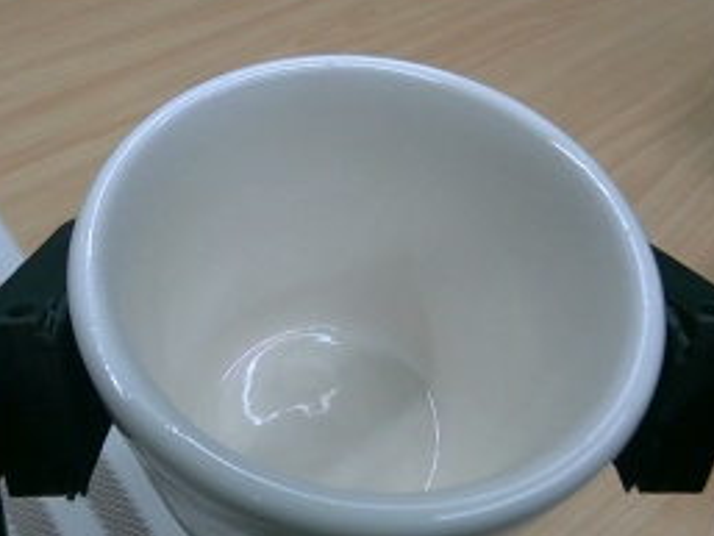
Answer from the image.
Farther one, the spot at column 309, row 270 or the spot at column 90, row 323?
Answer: the spot at column 309, row 270
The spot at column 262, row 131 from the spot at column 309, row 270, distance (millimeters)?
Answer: 31 mm
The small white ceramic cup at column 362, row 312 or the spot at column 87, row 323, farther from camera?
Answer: the small white ceramic cup at column 362, row 312
